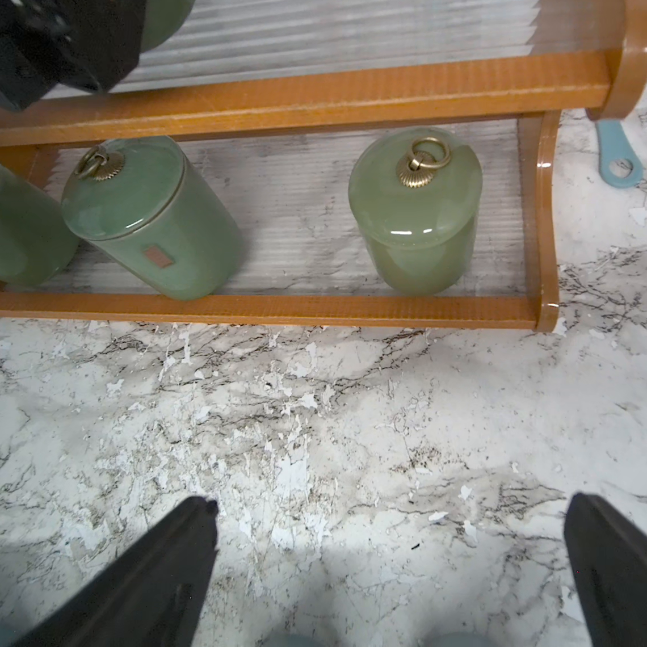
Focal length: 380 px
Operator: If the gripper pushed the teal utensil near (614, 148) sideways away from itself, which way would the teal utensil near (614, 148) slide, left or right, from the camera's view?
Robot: right
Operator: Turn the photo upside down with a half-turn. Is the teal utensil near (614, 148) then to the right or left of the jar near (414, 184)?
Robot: left
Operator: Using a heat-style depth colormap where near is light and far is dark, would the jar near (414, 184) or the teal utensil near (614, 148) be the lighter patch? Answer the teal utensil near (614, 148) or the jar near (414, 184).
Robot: the jar
